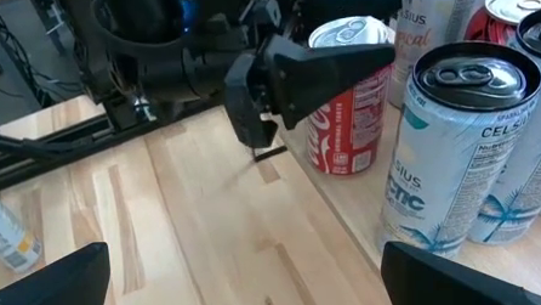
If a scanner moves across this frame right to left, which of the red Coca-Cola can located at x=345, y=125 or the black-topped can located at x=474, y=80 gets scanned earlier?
the black-topped can
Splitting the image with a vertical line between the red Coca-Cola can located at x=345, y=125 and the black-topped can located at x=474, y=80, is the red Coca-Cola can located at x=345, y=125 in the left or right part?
left
